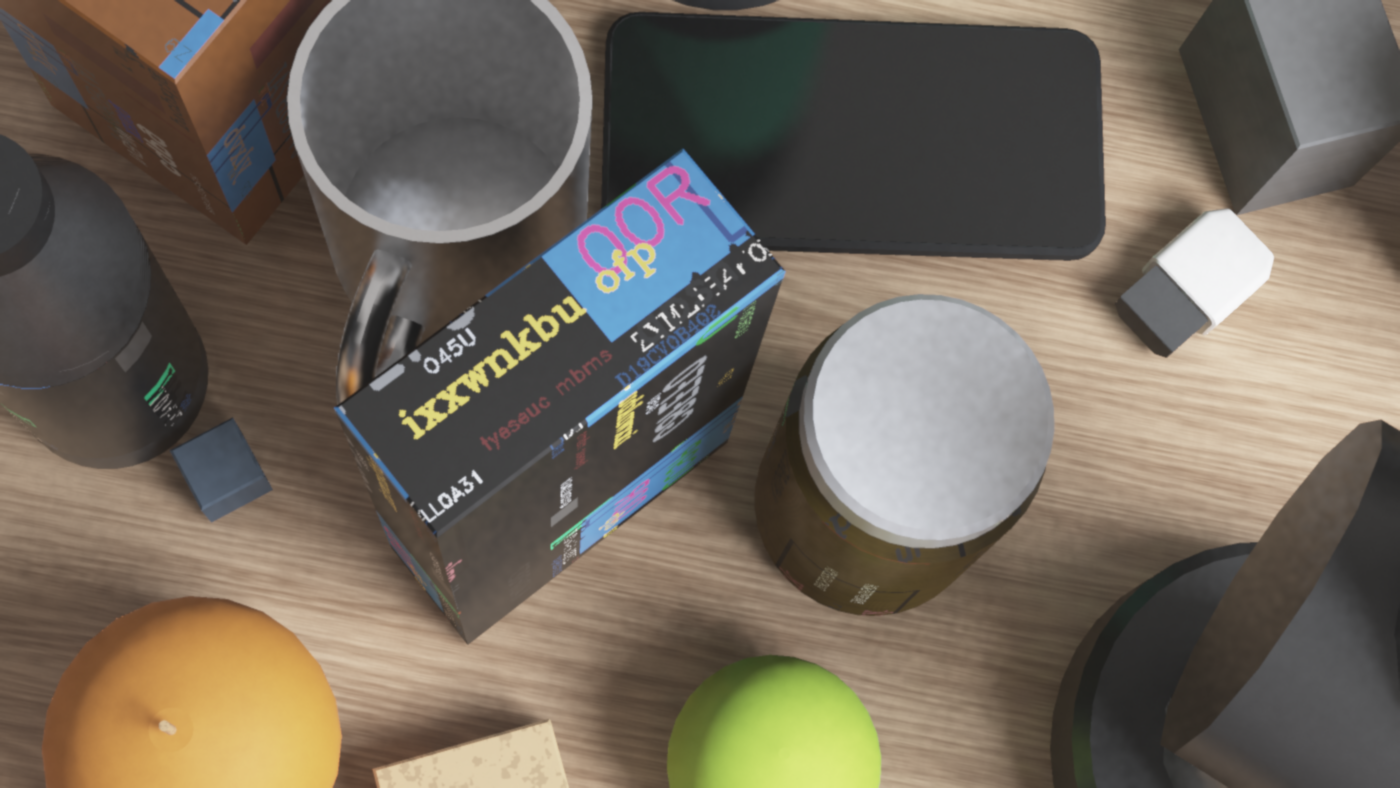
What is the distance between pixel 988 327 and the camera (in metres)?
0.535

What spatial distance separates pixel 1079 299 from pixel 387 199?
205mm

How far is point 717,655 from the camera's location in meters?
0.627

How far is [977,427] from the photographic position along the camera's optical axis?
529mm

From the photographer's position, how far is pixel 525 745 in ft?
1.947

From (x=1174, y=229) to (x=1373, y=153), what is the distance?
61mm

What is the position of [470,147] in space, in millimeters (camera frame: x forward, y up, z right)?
(654, 72, -67)

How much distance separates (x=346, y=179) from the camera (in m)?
0.643

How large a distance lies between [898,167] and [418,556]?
0.649 ft

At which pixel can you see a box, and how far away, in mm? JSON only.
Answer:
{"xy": [566, 395], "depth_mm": 468}

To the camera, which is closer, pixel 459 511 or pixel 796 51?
pixel 459 511

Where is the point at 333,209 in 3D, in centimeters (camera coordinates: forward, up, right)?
(54.8, 4.5, -9.0)

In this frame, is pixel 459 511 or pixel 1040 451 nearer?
pixel 459 511

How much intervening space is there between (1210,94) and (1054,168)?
0.171 ft

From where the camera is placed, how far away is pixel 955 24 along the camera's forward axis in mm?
670

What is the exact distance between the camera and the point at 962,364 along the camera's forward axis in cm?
53.3

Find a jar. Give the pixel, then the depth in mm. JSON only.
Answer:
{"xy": [903, 454], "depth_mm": 527}

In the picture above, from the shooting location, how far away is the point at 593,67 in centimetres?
66.7

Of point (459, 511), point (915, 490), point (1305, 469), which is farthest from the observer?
point (1305, 469)
